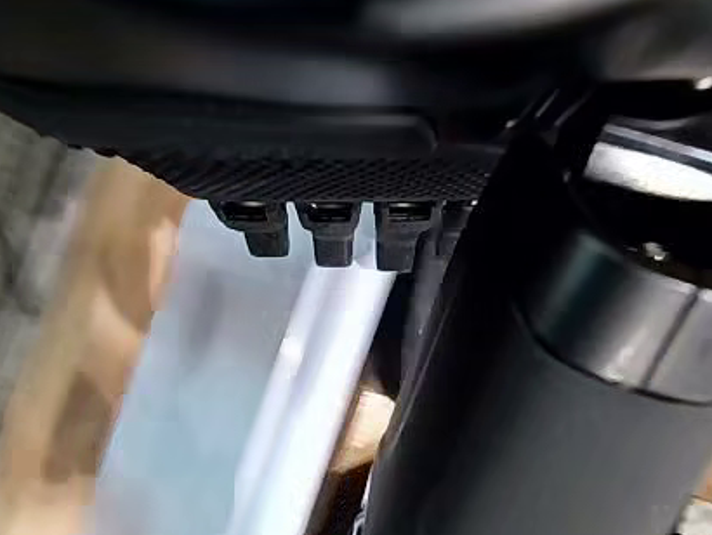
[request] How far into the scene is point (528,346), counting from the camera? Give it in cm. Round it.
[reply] around 6 centimeters
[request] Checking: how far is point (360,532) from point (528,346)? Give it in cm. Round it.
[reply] around 6 centimeters
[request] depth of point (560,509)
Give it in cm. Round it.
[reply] around 7 centimeters
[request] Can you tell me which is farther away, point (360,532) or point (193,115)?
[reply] point (360,532)
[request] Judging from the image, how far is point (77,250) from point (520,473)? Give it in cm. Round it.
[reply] around 65 centimeters
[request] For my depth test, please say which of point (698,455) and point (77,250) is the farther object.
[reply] point (77,250)
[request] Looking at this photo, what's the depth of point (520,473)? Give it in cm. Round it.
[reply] around 7 centimeters
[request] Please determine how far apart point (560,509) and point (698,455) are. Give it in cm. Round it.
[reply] around 2 centimeters
